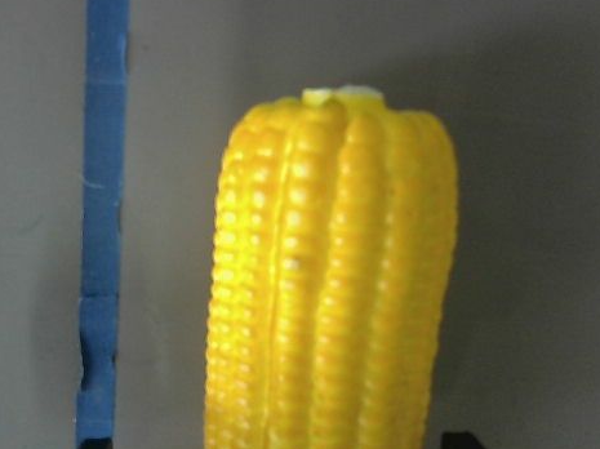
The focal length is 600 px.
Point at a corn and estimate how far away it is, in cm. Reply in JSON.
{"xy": [336, 203], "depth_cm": 11.0}
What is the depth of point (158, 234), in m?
0.155
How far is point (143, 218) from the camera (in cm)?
15.4
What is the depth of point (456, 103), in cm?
15.2
